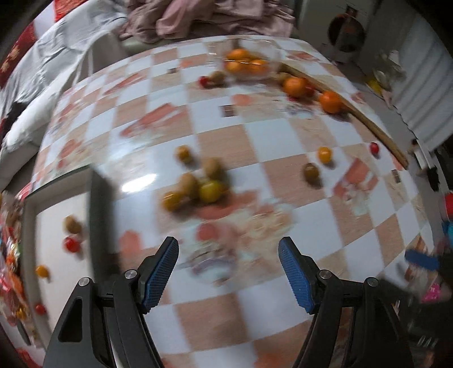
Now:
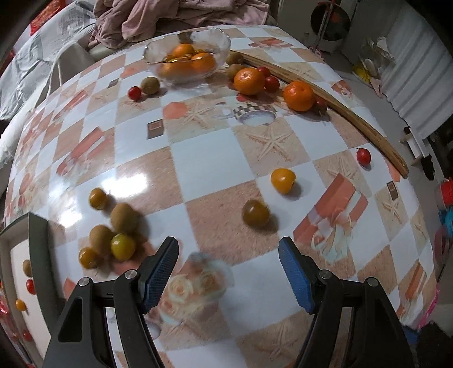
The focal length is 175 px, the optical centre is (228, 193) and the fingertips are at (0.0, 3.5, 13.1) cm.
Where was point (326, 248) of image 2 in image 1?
[353, 204]
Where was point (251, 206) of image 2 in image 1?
[310, 166]
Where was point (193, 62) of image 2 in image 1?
[253, 66]
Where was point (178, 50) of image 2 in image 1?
[236, 53]
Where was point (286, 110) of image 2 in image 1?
[321, 111]
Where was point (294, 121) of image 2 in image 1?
[326, 119]
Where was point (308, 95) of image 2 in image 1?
[336, 102]
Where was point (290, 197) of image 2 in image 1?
[329, 167]
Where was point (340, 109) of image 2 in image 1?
[357, 114]
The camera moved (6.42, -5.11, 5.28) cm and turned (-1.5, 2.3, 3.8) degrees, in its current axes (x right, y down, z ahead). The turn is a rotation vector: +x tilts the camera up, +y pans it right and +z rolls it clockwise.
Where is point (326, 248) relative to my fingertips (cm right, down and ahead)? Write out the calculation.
In image 1: (353, 204)
Lens distortion: too large to triangulate
Depth by eye ≈ 13.6 cm
Right of the camera ≈ 9.0 cm
Down from the camera ≈ 5.0 cm
Offset = (right, down, depth) - fingertips = (9.0, 5.0, 13.6) - (0.0, 3.5, 13.1) = (9.0, 1.5, 0.5) cm
Would closing now pinch that exact spot? no
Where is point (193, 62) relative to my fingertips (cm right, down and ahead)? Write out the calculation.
In image 1: (253, 66)
Lens distortion: too large to triangulate
Depth by eye ≈ 16.0 cm
Right of the camera ≈ -4.0 cm
Down from the camera ≈ -15.3 cm
Offset = (right, down, depth) - fingertips = (-4.0, -15.3, 16.0) - (0.0, 3.5, 13.1) = (-4.0, -18.8, 2.9) cm
Would closing now pinch that exact spot? no
